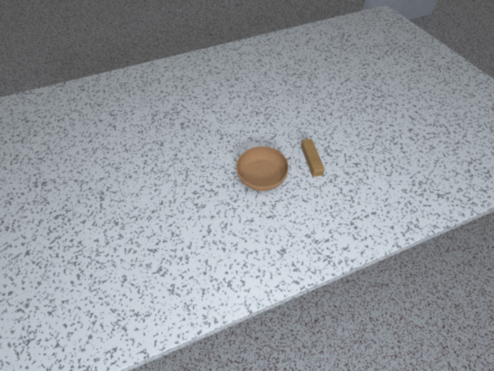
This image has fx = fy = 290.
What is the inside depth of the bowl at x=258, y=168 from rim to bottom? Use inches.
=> 0.9 inches
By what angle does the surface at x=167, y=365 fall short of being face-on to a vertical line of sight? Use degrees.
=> 0 degrees
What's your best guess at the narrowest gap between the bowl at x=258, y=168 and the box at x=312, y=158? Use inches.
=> 1.6 inches
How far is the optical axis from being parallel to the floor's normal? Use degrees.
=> 34 degrees
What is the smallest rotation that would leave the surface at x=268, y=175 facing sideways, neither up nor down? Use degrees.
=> 90 degrees
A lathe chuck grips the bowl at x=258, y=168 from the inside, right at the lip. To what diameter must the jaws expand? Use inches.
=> 3.3 inches
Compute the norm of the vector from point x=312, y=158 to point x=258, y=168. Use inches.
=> 3.7 inches
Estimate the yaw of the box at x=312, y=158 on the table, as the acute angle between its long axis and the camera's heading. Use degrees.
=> 8 degrees
